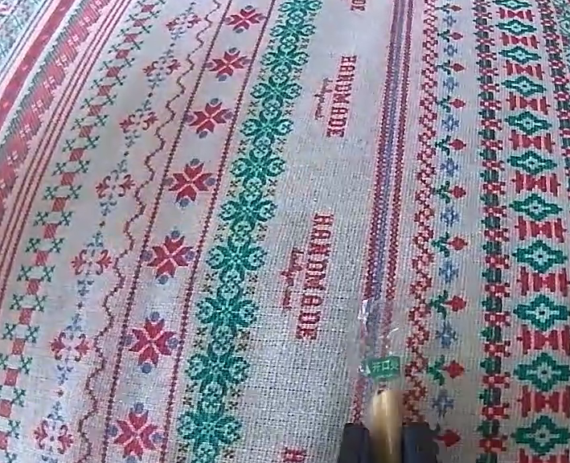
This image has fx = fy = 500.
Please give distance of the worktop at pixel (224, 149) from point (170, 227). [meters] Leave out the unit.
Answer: 0.034
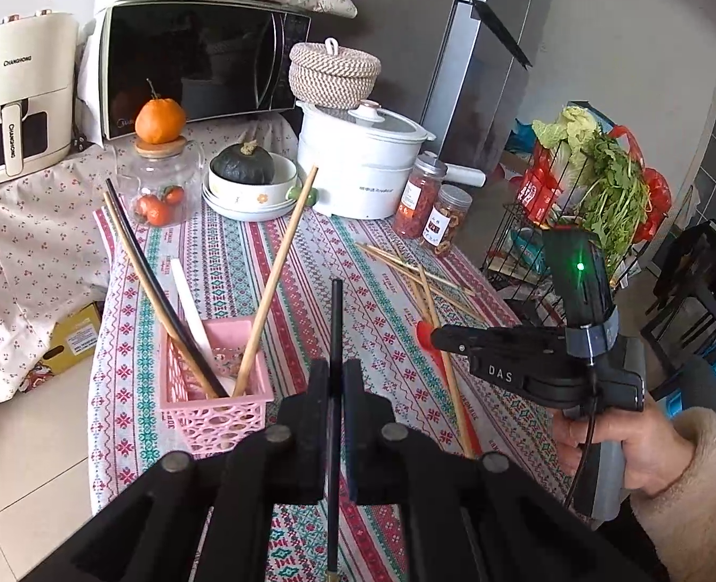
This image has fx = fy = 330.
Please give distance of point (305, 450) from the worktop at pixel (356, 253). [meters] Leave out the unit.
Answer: 0.457
